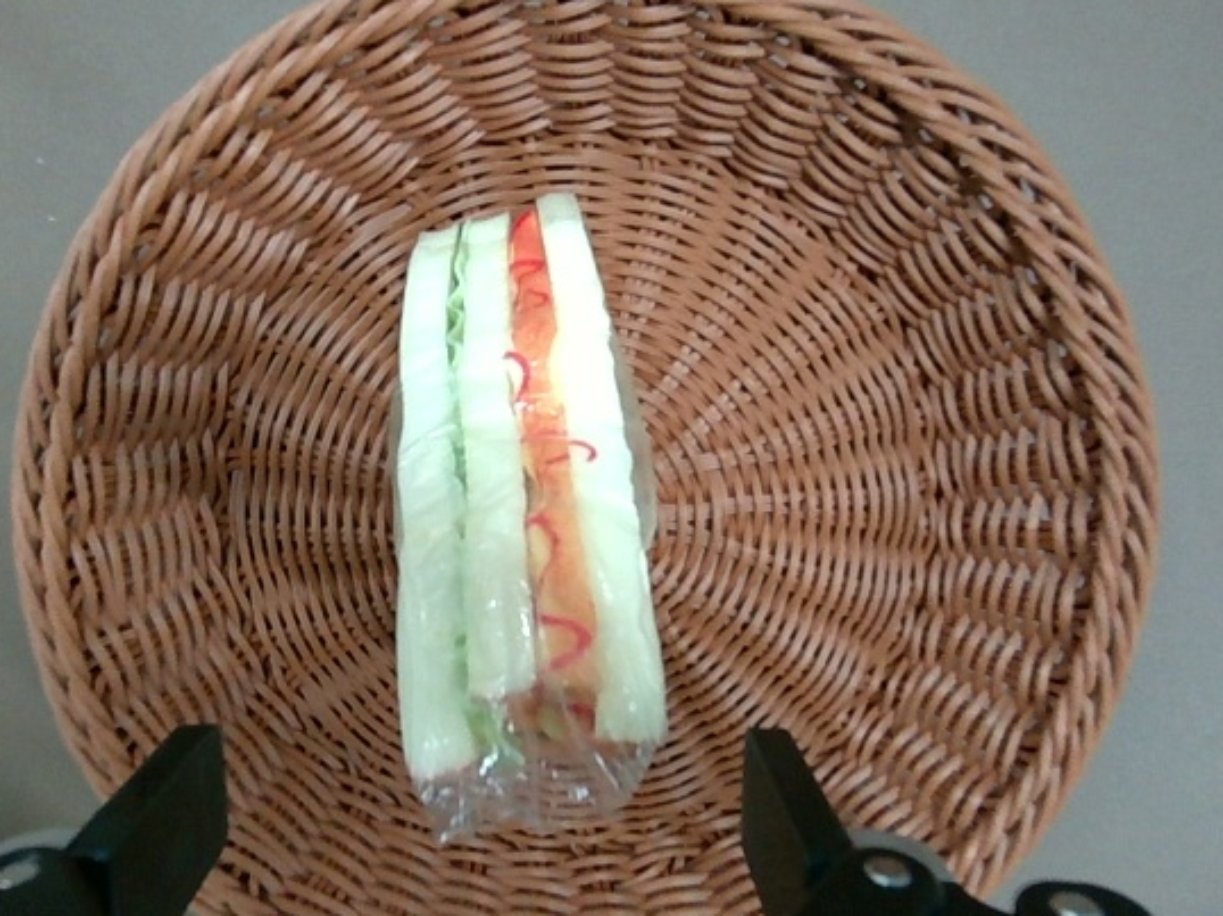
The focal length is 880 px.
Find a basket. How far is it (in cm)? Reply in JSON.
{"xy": [892, 403], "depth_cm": 26.3}
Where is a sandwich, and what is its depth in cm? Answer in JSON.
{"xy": [528, 517], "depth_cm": 17.2}
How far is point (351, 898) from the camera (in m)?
0.253
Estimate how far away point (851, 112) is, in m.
0.223
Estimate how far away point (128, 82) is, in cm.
26.8
